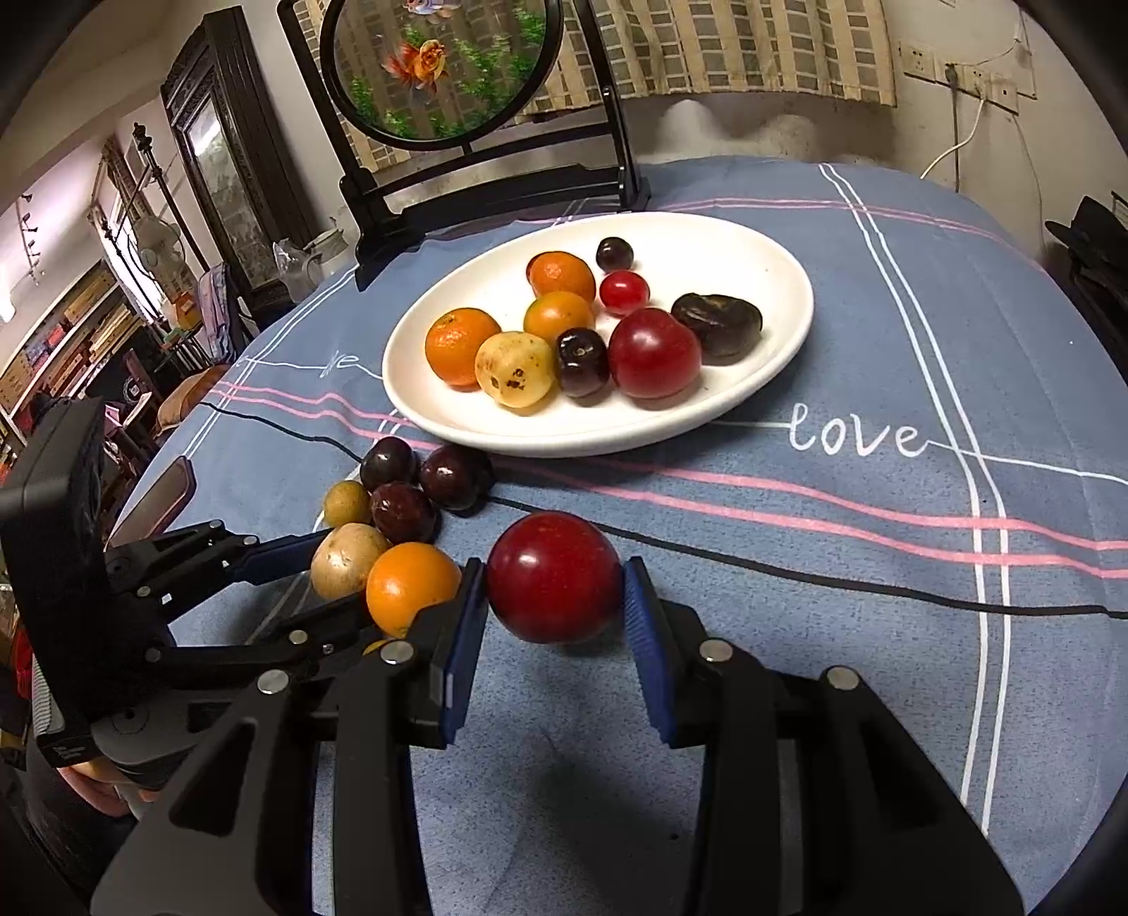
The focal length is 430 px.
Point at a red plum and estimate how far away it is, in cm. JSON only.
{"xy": [554, 587], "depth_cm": 10.5}
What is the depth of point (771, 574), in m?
0.135
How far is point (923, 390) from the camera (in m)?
0.153
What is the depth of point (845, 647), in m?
0.108
